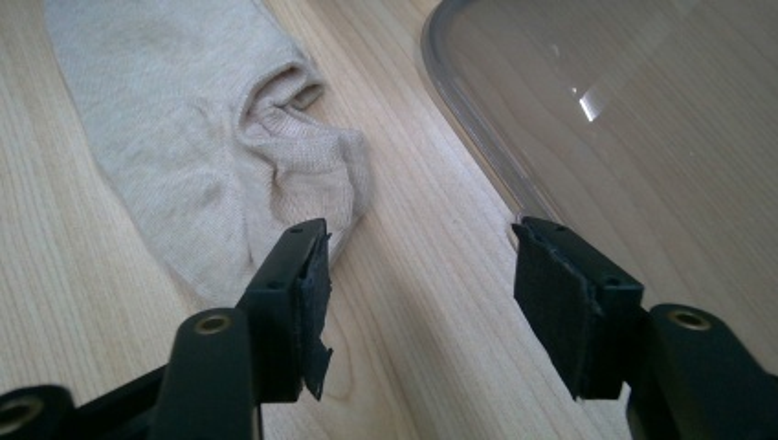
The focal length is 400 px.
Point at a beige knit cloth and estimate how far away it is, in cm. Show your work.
Position in the image: (193, 79)
Edge pixels: (109, 177), (306, 56)
Size in pixels = √((306 − 109)² + (177 − 56)²) = 231 px
Real size ≈ 9.1 cm
Distance from the camera = focal length × real size ÷ size in pixels = 400 × 9.1 ÷ 231 = 15.8 cm
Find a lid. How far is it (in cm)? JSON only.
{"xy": [608, 96], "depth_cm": 16.9}
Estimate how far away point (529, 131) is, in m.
0.163
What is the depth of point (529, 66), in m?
0.172
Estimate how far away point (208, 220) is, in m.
0.147
